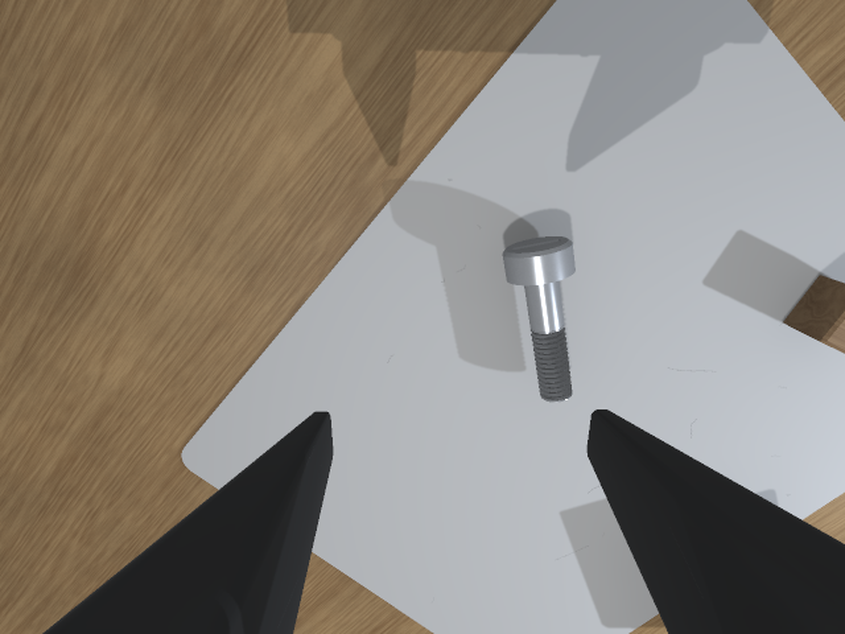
Relative to the jaws and in their own frame, pixel column 248, row 274 is 0.094 metres left, 0.007 metres up and 0.132 metres forward.
The in-plane displacement between the gripper axis and pixel column 627, row 175 amounts to 0.084 metres right and 0.054 metres up.
With respect to the fingers, the bolt is located on the right.
The camera is separated from the bolt by 0.207 metres.
The left/right gap between the gripper fingers and the cube measures 0.172 metres right.
Measured along the approach axis, the fingertips are short of the cube by 0.102 metres.
The range from the camera to pixel column 466, row 410 is 0.252 metres.
